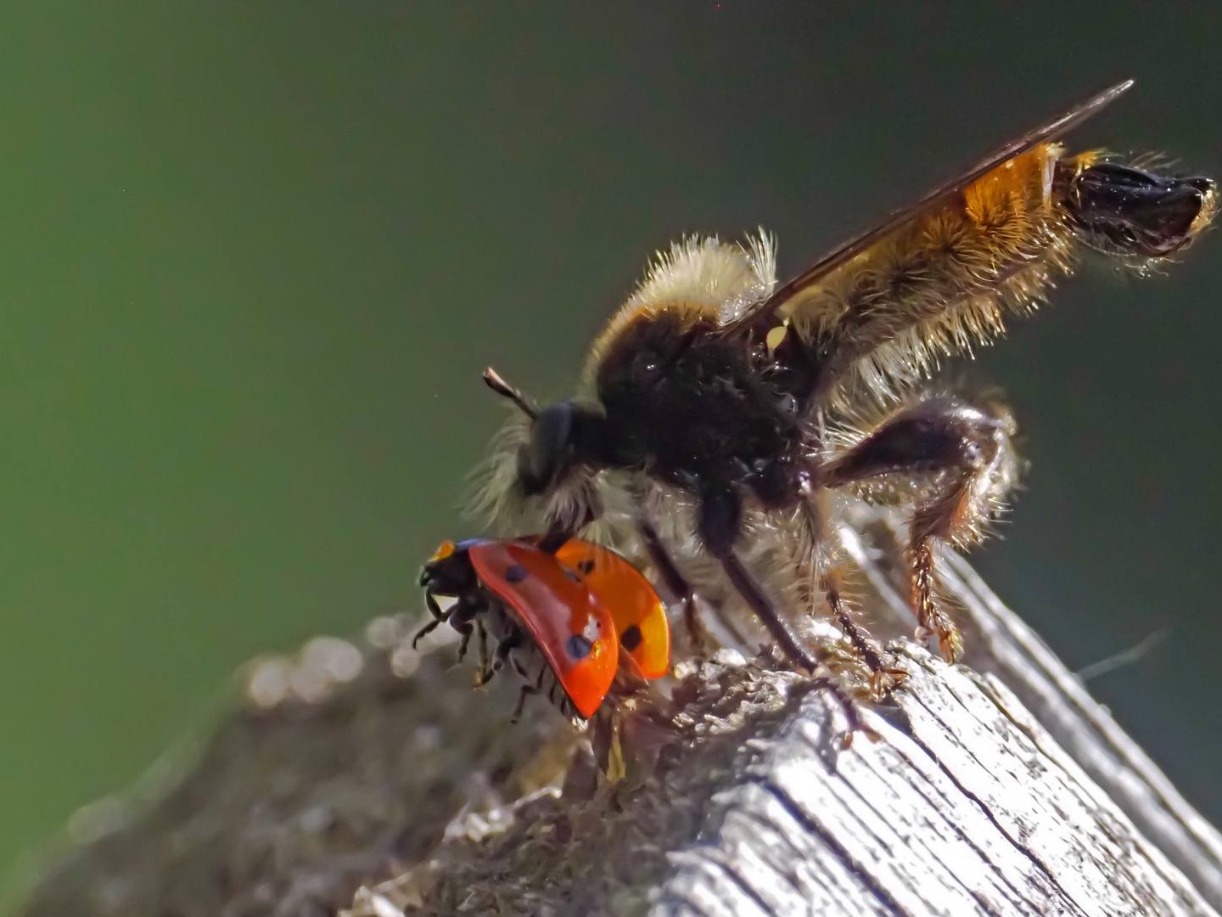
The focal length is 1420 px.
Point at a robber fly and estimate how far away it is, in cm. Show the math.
Location: (824, 370)
Endpoints: (502, 523), (1200, 177)
Size in the image = √((1200 − 502)² + (523 − 177)²) = 779 px
Actual size ≈ 2.1 cm
Depth = focal length × actual size ÷ size in the image = 1420 × 2.1 ÷ 779 = 3.8 cm
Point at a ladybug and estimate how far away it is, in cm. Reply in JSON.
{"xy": [550, 614], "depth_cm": 3.4}
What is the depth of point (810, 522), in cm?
3.8
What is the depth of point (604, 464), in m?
0.040
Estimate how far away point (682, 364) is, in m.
0.039
